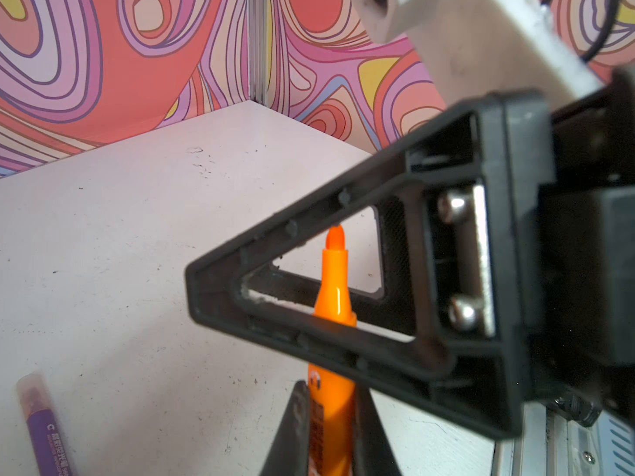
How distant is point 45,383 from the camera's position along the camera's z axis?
26.7cm

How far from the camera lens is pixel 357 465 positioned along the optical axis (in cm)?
6.7

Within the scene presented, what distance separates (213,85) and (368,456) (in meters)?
0.814

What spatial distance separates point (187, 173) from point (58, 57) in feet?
0.818

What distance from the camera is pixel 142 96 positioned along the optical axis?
599 mm

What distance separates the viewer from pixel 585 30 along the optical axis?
430 mm

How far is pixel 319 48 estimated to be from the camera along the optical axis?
27.22 inches

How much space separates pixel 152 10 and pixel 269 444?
0.691 m

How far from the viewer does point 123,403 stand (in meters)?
0.263

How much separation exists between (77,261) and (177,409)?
0.737 feet

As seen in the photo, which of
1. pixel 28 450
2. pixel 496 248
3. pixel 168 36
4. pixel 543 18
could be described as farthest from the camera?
pixel 168 36

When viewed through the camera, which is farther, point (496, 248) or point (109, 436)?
point (109, 436)

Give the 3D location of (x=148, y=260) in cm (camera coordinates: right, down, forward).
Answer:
(-21.3, 2.6, 37.7)

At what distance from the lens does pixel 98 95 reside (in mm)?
538

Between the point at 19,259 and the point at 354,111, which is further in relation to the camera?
the point at 354,111

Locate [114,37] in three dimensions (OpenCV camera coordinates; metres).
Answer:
(-0.356, -0.331, 0.521)

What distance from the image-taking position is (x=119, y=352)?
0.959 ft

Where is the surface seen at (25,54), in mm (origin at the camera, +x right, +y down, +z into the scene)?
(-432, -255, 442)

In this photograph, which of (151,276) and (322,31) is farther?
(322,31)

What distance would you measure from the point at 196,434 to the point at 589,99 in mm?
310

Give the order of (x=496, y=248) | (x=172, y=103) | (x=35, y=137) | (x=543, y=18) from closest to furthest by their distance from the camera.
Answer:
(x=496, y=248) → (x=543, y=18) → (x=35, y=137) → (x=172, y=103)

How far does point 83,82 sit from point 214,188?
0.943 feet

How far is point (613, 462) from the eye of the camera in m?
0.271
